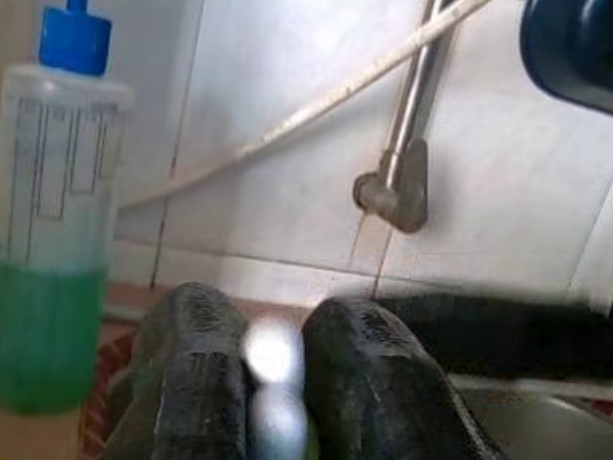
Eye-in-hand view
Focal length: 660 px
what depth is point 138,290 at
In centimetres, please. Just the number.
49.3
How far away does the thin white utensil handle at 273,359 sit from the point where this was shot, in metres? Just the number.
0.081
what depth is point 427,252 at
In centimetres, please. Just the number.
57.5
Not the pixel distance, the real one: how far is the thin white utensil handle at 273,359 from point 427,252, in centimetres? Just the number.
50.6
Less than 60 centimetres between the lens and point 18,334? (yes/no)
yes
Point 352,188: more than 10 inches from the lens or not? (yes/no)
yes
